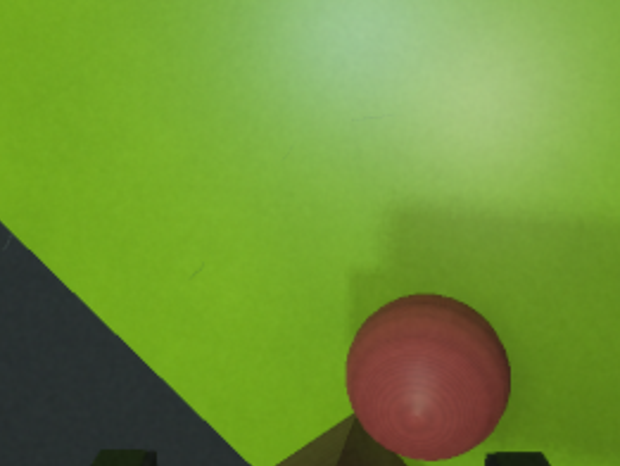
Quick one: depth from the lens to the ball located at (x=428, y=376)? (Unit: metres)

Roughly 0.154 metres.

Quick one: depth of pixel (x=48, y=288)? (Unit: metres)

Roughly 0.224 metres.

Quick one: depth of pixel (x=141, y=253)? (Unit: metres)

Roughly 0.209 metres.

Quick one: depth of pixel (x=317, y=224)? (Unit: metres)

Roughly 0.191 metres.

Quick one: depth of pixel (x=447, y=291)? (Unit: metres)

Roughly 0.186 metres.

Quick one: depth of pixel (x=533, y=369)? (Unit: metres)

Roughly 0.186 metres.

